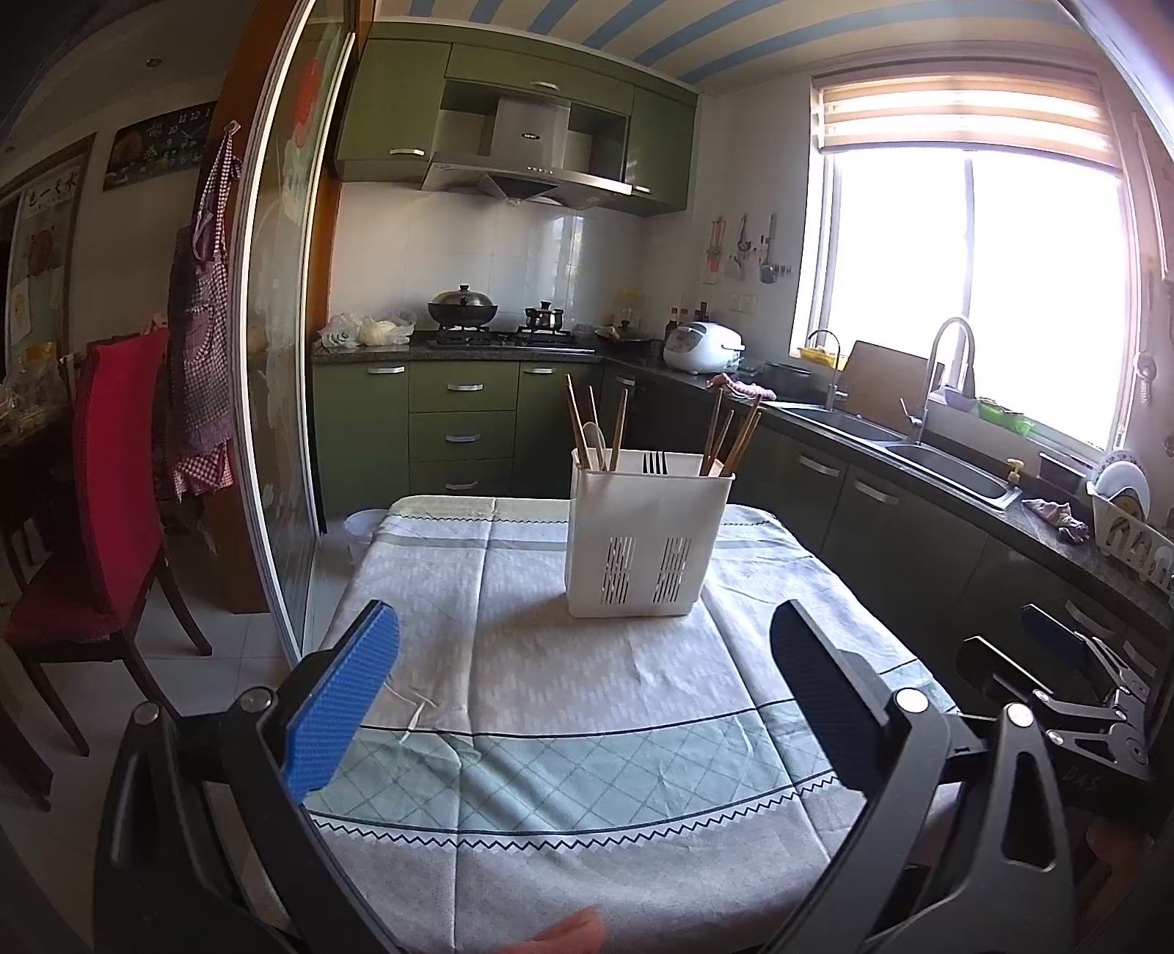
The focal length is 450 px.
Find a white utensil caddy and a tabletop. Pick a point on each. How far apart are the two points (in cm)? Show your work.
White utensil caddy: at (639, 536), depth ≈ 40.4 cm
Tabletop: at (588, 845), depth ≈ 21.4 cm
Difference across the image ≈ 18.3 cm
Depth difference = 40.4 − 21.4 = 19.0 cm
Straight-line distance = √(difference across the image² + depth difference²) = √(18.3² + 19.0²) = 26.4 cm
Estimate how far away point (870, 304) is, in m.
1.441
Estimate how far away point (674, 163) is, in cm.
192.2
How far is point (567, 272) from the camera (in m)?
2.331
